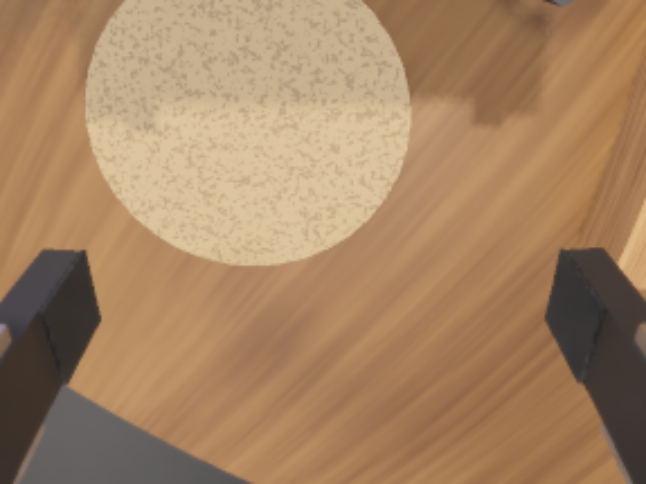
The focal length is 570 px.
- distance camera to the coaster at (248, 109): 6.5in
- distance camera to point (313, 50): 6.2in
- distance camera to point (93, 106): 6.5in
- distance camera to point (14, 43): 6.2in
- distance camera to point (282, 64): 6.2in
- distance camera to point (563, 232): 7.5in
